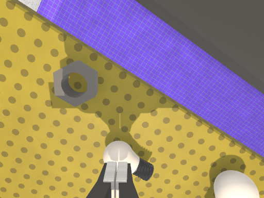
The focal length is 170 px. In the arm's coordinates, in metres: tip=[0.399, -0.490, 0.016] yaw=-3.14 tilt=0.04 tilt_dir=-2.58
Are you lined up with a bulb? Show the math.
Bulb: pixel (128, 155)
Where the gripper would land: (118, 157)
Gap right in the picture ~ 0.007 m
Gap up in the picture ~ -0.001 m
Picture right, in the arm's axes = (cos(yaw), sin(yaw)) = (cos(-3.14), sin(-3.14)) = (-1.000, -0.002)
Picture up, in the arm's axes = (-sin(yaw), cos(yaw)) = (0.002, -1.000)
Move = gap right * picture right + gap up * picture up = 0.007 * (-1.000, -0.002) + (-0.001) * (0.002, -1.000) = (-0.007, 0.001) m
New position = tip + move = (0.399, -0.490) + (-0.007, 0.001) = (0.392, -0.489) m
Distance to move = sqrt((-0.007)**2 + 0.001**2) = 0.007 m
Lined up (within 0.02 m)? 0.007 < 0.02, so yes
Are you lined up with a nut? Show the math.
Nut: pixel (65, 87)
Where the gripper would land: (118, 157)
Gap right in the picture ~ -0.046 m
Gap up in the picture ~ 0.056 m
Picture right, in the arm's axes = (cos(yaw), sin(yaw)) = (cos(-3.14), sin(-3.14)) = (-1.000, -0.002)
Picture up, in the arm's axes = (-sin(yaw), cos(yaw)) = (0.002, -1.000)
Move = gap right * picture right + gap up * picture up = -0.046 * (-1.000, -0.002) + 0.056 * (0.002, -1.000) = (0.046, -0.056) m
New position = tip + move = (0.399, -0.490) + (0.046, -0.056) = (0.445, -0.546) m
Distance to move = sqrt(0.046**2 + (-0.056)**2) = 0.072 m
Lined up (within 0.02 m)? 0.072 >= 0.02, so no
